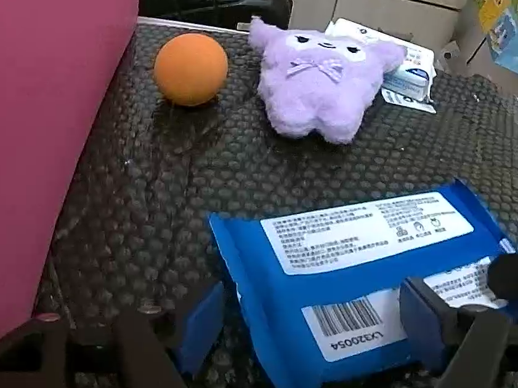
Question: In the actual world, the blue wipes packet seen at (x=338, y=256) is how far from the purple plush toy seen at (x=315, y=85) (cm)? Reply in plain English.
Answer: A string stretched from the blue wipes packet to the purple plush toy would measure 11cm.

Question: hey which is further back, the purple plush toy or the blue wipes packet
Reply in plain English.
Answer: Out of the purple plush toy and the blue wipes packet, the one further from the camera is the purple plush toy.

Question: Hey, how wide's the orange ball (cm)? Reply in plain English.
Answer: The orange ball is approximately 4cm in width.

